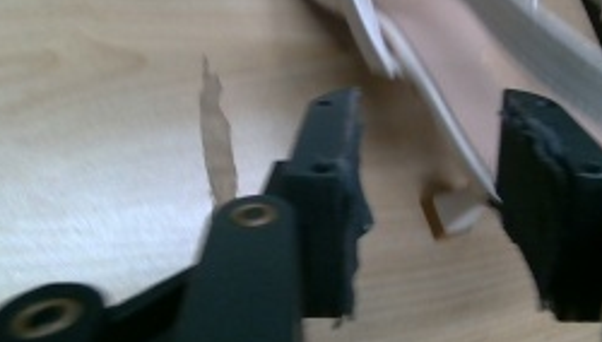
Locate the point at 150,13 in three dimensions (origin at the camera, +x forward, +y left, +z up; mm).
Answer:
(185, 51, 55)

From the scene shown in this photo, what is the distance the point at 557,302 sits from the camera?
80 millimetres

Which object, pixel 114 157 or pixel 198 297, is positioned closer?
pixel 198 297

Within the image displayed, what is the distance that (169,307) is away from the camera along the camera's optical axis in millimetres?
73

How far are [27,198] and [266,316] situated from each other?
127 millimetres

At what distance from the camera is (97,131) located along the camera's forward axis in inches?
6.69

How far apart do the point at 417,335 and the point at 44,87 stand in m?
0.140

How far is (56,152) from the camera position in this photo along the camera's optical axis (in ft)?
0.545

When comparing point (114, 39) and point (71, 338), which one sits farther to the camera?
point (114, 39)

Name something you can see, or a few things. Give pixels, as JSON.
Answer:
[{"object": "pale strappy leather sandal", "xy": [494, 18]}]

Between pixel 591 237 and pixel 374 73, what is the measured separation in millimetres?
131

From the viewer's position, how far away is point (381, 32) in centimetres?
14.1

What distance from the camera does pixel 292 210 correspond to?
77 millimetres

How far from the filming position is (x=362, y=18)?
13.5 cm

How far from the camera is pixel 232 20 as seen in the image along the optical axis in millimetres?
191

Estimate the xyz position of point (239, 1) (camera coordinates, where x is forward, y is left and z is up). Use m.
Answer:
(0.194, 0.022, 0.063)

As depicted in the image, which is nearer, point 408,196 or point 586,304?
point 586,304
